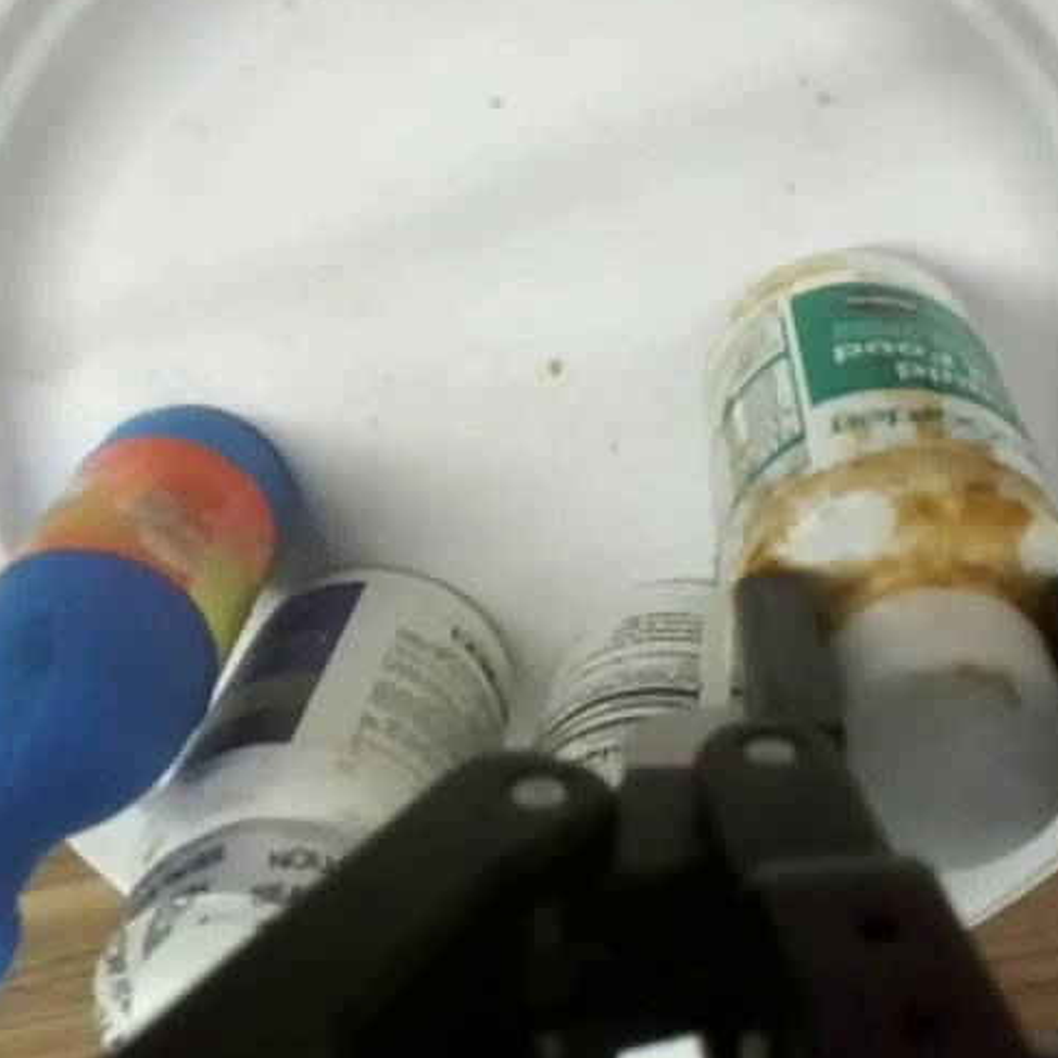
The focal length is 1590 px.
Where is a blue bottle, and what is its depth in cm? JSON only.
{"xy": [111, 611], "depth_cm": 20.1}
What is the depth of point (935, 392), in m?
0.19
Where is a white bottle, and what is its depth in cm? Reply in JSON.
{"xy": [363, 702], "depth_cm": 22.9}
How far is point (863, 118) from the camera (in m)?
0.23
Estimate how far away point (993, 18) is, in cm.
21.1
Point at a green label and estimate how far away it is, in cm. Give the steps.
Position in the image: (885, 339)
Opposite edges: (797, 339), (990, 356)
Size in the image = sqrt((990 - 797)^2 + (356 - 339)^2) = 194 px
Actual size: about 2.6 cm
Distance = focal length * actual size / size in the image = 1590 * 2.6 / 194 = 21.3 cm
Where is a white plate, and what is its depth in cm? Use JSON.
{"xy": [489, 3], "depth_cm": 22.7}
